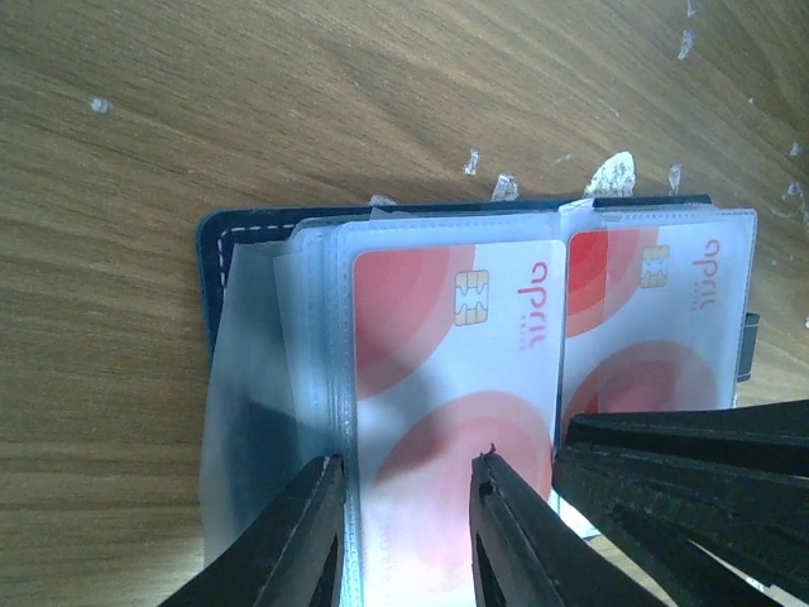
Exercise: find the lateral displacement from the fingertips to the dark navy cover at (253, 228).

2.7 cm to the left.

camera to the dark navy cover at (253, 228) distance pls

8.8 cm.

